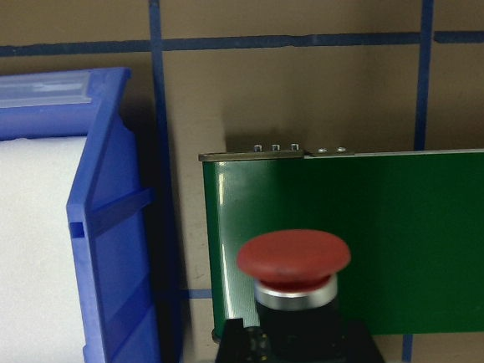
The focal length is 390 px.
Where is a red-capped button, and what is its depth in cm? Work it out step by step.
Position in the image: (288, 259)
Edges: (237, 260), (349, 260)
Apparent size = 349 − 237 = 112 px
True size ≈ 4.4 cm
Depth = focal length × true size / apparent size = 390 × 4.4 / 112 = 15.3 cm
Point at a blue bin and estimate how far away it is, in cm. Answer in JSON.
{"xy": [78, 104], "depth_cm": 29.3}
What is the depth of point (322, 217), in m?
0.306
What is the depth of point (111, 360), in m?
0.267
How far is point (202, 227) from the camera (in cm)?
38.1
